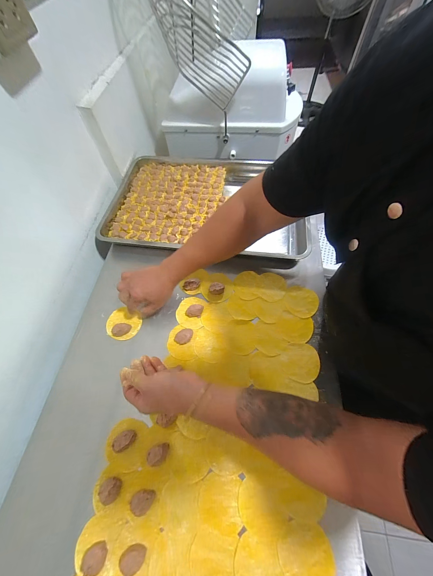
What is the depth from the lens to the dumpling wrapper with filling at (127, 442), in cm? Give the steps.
Edges: (127, 418), (127, 472)
Actual size parallel to the image plane ≈ 10.2 cm
Size in the image = 472 - 418 = 54 px
Focal length ≈ 220 px
Distance = focal length × actual size / size in the image = 220 × 10.2 / 54 = 41.6 cm
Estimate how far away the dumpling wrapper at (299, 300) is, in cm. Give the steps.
Edges: (283, 302), (319, 302)
Actual size parallel to the image plane ≈ 8.8 cm
Size in the image = 319 - 283 = 36 px
Distance = focal length × actual size / size in the image = 220 × 8.8 / 36 = 53.8 cm
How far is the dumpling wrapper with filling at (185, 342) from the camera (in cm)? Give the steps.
Edges: (185, 327), (178, 359)
Actual size parallel to the image plane ≈ 7.5 cm
Size in the image = √((185 - 178)² + (359 - 327)²) = 33 px
Distance = focal length × actual size / size in the image = 220 × 7.5 / 33 = 50.0 cm
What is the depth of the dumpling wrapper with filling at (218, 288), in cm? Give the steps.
Edges: (200, 288), (231, 288)
Actual size parallel to the image plane ≈ 8.1 cm
Size in the image = 231 - 200 = 31 px
Distance = focal length × actual size / size in the image = 220 × 8.1 / 31 = 57.5 cm
